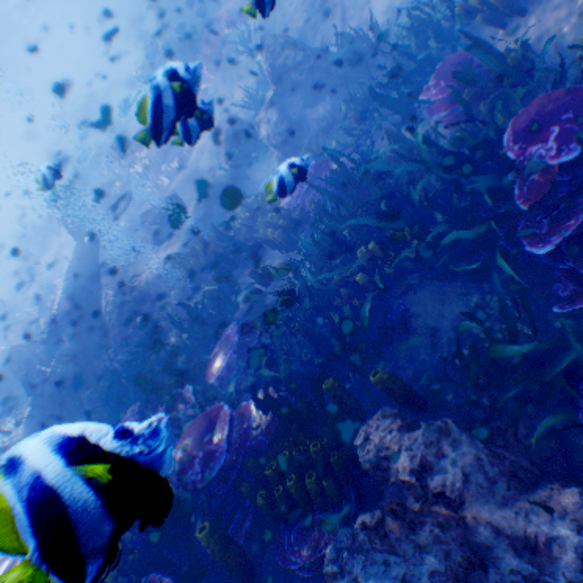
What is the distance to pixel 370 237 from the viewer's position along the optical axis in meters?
6.53

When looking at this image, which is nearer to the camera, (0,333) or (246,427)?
(246,427)

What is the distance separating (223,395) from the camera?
747 centimetres

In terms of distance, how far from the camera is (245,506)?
213 inches

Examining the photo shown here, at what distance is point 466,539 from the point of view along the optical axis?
3.07 metres

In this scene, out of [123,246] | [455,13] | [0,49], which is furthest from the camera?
[0,49]

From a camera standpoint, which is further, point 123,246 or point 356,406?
point 123,246

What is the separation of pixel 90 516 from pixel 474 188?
17.8ft

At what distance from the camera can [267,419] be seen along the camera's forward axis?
19.5 feet

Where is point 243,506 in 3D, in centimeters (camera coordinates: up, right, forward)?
(-225, -48, 543)

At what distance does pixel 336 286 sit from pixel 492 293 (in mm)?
2324

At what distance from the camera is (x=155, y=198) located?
2637cm

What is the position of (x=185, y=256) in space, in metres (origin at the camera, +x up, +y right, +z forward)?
(0.91, -2.60, 12.72)

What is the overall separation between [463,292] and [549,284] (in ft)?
3.31

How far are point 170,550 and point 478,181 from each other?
5.35 meters

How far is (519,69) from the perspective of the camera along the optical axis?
5.83m

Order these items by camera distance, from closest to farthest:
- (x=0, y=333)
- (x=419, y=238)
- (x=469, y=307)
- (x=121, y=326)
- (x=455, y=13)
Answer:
(x=469, y=307)
(x=419, y=238)
(x=455, y=13)
(x=121, y=326)
(x=0, y=333)

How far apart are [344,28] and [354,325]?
10689 millimetres

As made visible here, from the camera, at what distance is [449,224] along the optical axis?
543 cm

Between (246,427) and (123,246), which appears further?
(123,246)

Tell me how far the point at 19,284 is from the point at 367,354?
40.3 meters

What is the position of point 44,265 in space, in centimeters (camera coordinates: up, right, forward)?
(202, -1816, 3844)

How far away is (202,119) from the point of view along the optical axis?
5255 mm
